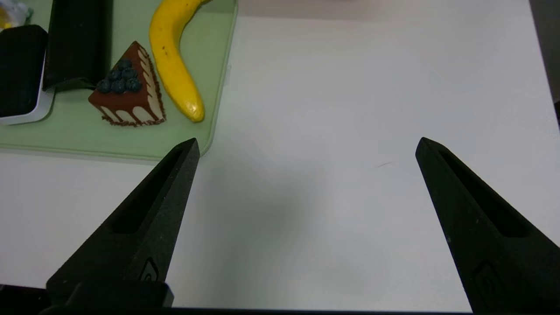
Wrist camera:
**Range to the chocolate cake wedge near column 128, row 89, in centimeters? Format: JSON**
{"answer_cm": 31}

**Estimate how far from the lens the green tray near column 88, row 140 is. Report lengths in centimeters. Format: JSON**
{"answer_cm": 34}

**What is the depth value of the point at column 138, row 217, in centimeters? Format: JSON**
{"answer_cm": 8}

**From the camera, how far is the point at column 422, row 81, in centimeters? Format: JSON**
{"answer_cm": 35}

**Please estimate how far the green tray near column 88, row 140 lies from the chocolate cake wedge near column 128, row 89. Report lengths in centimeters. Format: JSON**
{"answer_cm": 9}

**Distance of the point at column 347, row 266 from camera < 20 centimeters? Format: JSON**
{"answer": false}

